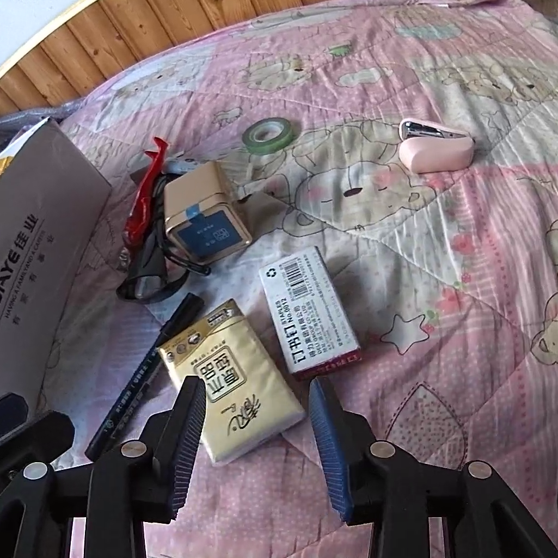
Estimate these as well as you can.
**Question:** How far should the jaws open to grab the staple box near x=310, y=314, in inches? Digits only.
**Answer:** 1.5

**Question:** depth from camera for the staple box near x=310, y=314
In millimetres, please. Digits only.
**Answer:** 176

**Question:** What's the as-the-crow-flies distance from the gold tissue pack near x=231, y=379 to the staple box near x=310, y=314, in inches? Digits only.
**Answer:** 2.1

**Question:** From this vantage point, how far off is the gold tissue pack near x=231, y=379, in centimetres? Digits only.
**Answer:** 16.6

